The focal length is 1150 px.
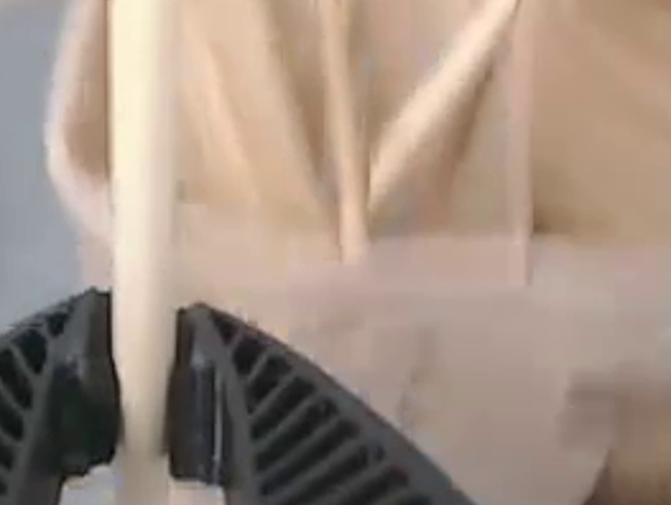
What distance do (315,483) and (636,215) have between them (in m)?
0.086

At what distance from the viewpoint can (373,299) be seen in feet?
0.585

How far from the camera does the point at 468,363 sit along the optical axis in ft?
0.631

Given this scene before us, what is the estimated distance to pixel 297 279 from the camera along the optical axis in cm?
17.7

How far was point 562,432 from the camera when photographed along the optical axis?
21.1 centimetres

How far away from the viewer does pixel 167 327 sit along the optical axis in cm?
12.9

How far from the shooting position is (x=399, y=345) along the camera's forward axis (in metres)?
0.189

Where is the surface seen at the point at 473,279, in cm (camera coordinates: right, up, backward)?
(2.0, -0.4, -17.4)

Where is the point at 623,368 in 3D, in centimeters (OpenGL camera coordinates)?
(4.5, -1.8, -19.1)

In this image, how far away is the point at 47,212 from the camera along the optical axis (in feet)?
1.125

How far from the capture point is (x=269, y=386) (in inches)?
4.62

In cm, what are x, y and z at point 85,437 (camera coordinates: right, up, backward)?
(-2.5, -1.9, -11.8)

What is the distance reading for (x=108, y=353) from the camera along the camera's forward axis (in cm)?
12.5

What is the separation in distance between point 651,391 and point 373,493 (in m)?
0.107
